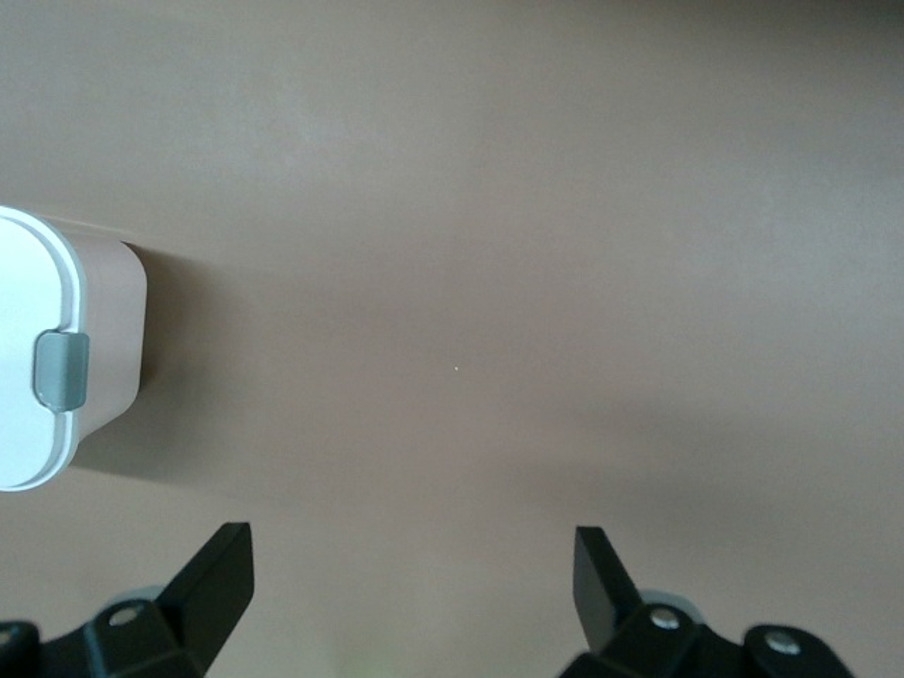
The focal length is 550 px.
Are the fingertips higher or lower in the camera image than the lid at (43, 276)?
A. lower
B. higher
A. lower
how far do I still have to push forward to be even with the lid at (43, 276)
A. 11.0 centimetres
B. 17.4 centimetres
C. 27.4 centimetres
C. 27.4 centimetres
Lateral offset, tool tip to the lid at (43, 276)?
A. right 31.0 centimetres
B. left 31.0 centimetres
B. left 31.0 centimetres
